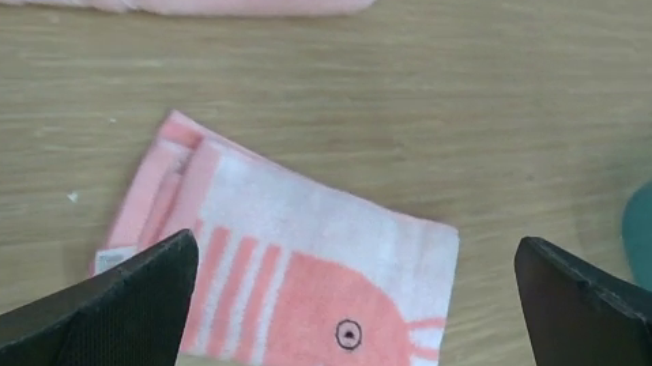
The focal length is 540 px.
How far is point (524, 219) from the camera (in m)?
0.482
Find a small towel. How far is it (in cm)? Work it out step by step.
Pixel: (327, 285)
Edge pixels: (122, 207), (441, 341)
Size in pixels = sqrt((441 - 122)^2 + (341 - 207)^2) = 346 px
True size: about 23.6 cm
Distance from the camera = focal length * true size / size in pixels = 540 * 23.6 / 346 = 36.8 cm
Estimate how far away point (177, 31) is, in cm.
36.0
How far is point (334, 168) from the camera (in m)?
0.398
